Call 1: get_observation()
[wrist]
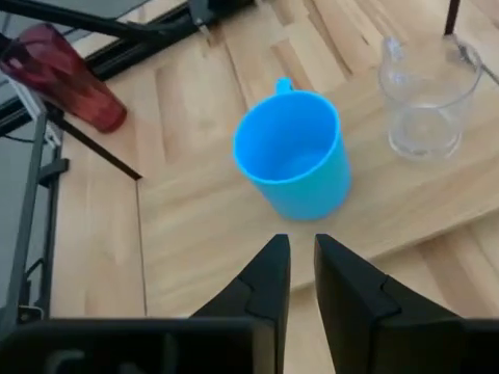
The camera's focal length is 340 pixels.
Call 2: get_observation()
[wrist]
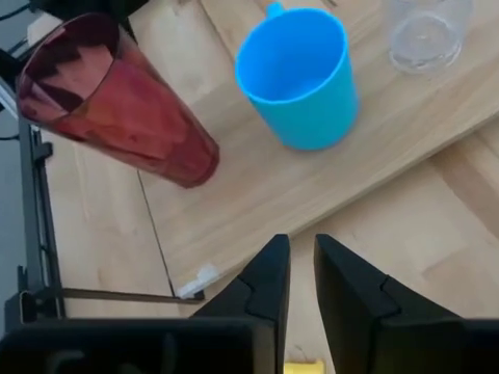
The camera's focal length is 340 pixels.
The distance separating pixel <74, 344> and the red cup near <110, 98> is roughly 224 mm.
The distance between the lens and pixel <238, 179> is 339 mm.
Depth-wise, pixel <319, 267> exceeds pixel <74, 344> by 60 mm.
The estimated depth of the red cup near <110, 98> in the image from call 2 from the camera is 235 mm.
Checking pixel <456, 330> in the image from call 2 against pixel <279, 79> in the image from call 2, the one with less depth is pixel <456, 330> in the image from call 2.
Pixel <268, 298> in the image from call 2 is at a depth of 65 mm.
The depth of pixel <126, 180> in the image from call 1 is 513 mm.
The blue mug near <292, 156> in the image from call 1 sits 340 mm from the camera.
